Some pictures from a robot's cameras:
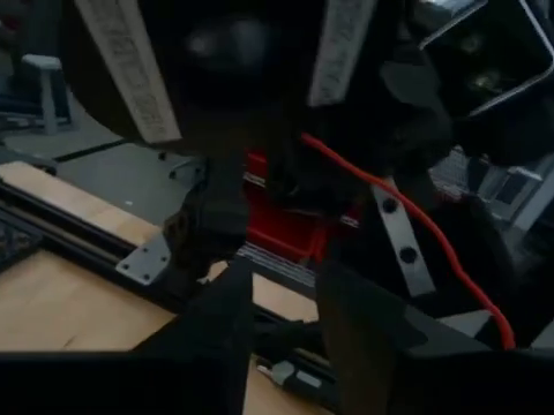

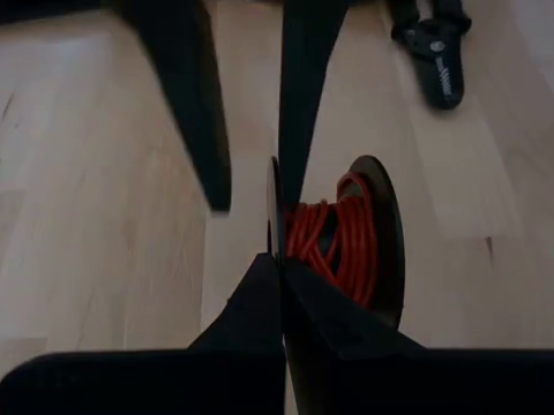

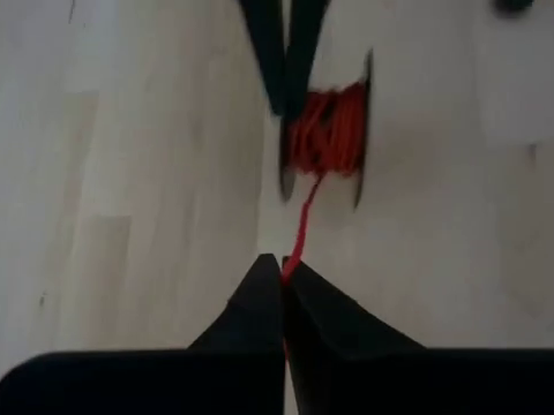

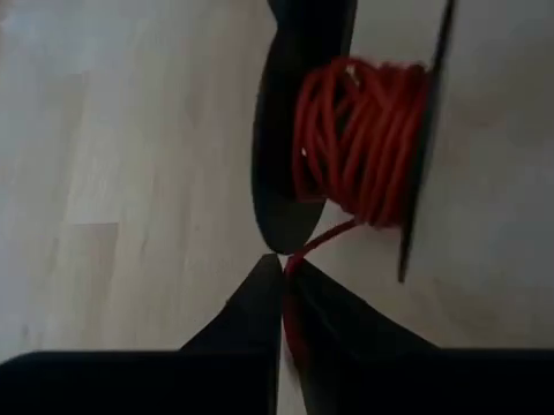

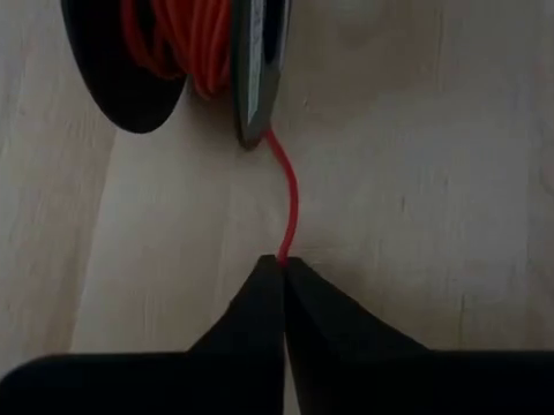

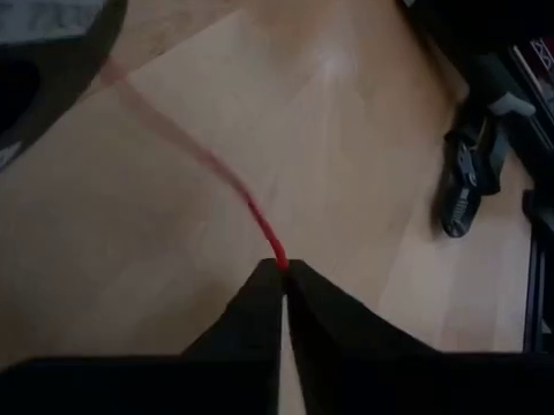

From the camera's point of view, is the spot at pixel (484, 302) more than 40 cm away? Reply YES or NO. NO
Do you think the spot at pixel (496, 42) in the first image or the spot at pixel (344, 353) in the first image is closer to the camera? the spot at pixel (344, 353) in the first image
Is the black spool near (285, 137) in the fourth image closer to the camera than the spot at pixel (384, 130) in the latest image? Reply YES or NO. YES
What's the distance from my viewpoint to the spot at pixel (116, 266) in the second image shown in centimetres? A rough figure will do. 21 cm
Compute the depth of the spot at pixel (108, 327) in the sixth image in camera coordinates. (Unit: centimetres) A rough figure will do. 9 cm
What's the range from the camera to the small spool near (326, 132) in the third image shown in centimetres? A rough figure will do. 16 cm
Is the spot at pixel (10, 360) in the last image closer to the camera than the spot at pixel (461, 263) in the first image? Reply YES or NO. YES
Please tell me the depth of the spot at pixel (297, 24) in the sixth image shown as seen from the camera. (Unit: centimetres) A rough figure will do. 18 cm
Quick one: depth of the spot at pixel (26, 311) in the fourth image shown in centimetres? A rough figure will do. 20 cm
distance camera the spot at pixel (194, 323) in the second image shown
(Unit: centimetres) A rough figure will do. 20 cm
